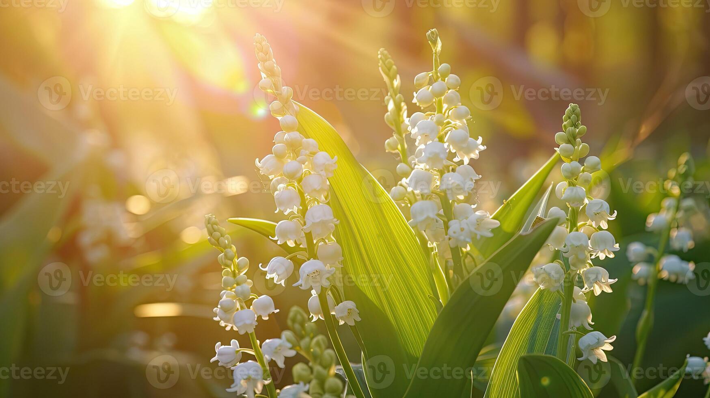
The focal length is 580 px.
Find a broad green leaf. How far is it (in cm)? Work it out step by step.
Pixel: (516, 210)
Edges: (483, 256), (557, 153)
Size in pixels = √((557 - 483)² + (256 - 153)²) = 127 px
Physical size ≈ 3.2 cm
Depth = focal length · physical size / size in pixels = 580 · 3.2 / 127 = 14.6 cm
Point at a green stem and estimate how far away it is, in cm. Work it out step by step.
Pixel: (651, 293)
Edges: (634, 368), (676, 197)
Size in pixels = √((676 - 634)² + (368 - 197)²) = 176 px
Physical size ≈ 5.3 cm
Depth = focal length · physical size / size in pixels = 580 · 5.3 / 176 = 17.5 cm
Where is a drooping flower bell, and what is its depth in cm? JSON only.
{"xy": [313, 275], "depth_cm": 12.4}
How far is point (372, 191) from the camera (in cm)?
14.4
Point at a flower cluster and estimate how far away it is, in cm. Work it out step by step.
Pixel: (579, 238)
Edges: (573, 104), (583, 357)
Size in pixels = √((583 - 573)² + (357 - 104)²) = 253 px
Physical size ≈ 5.6 cm
Depth = focal length · physical size / size in pixels = 580 · 5.6 / 253 = 12.8 cm
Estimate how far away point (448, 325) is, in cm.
11.7
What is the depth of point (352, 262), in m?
0.14
